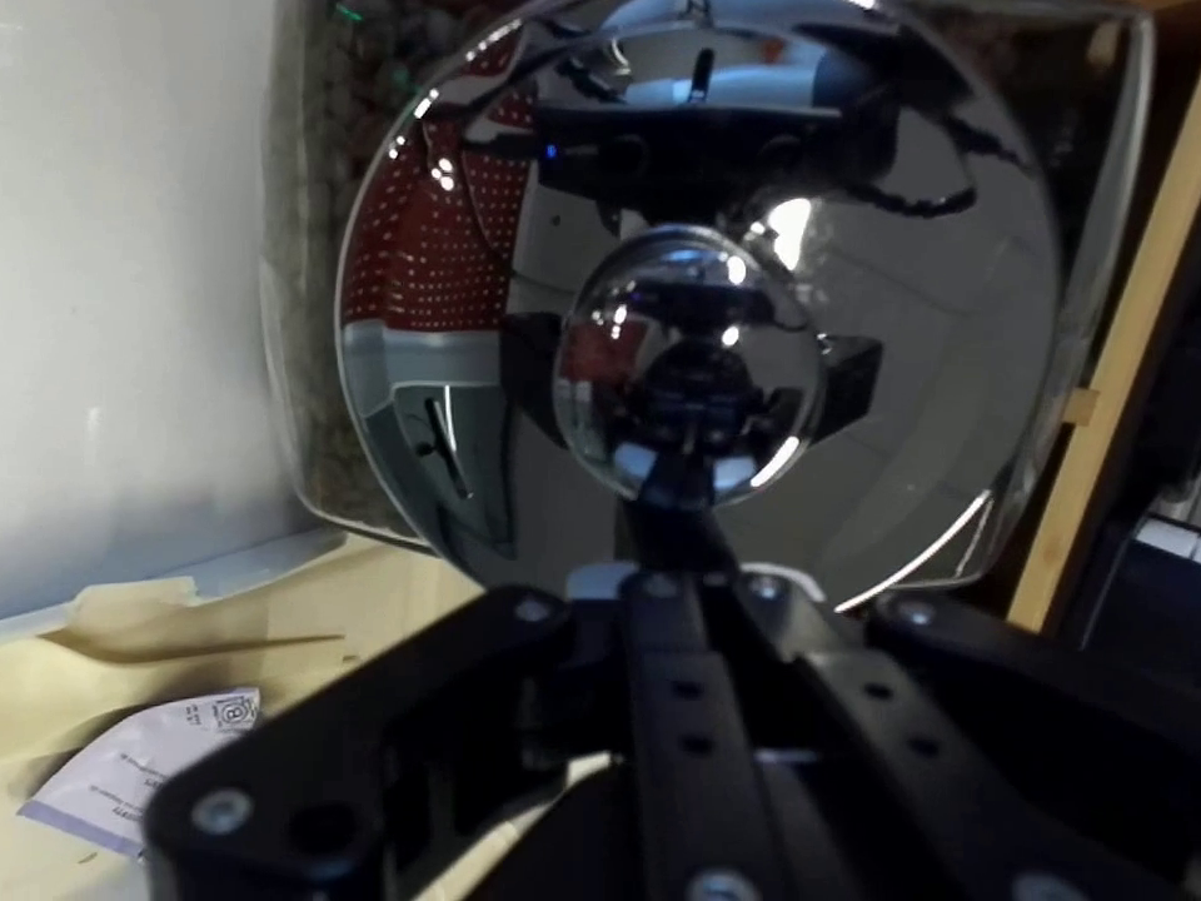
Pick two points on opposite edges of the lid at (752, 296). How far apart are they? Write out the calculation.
Real size: about 13.5 cm
Edge pixels: (341, 279), (1056, 310)
Size in pixels = sqrt((1056 - 341)^2 + (310 - 279)^2) = 716 px
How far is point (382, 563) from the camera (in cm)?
35.4
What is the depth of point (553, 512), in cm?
19.9
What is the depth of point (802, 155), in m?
0.160
